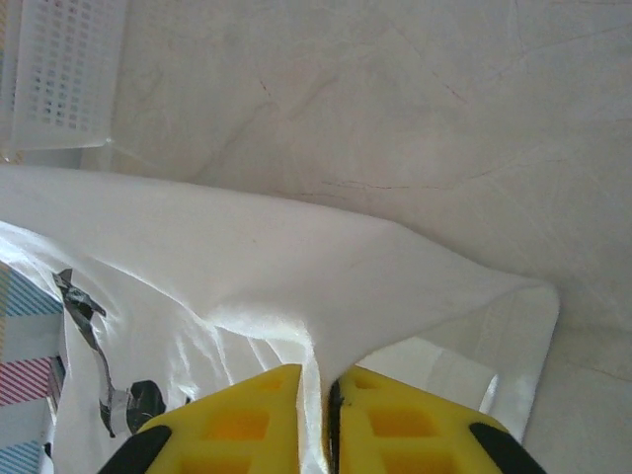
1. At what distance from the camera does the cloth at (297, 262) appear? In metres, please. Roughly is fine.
0.19 metres
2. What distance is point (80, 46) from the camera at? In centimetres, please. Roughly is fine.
44 centimetres
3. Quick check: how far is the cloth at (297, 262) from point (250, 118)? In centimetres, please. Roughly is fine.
13 centimetres
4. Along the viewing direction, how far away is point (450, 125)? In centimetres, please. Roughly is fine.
15 centimetres
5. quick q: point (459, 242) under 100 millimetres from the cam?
no
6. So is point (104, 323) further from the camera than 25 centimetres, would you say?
yes
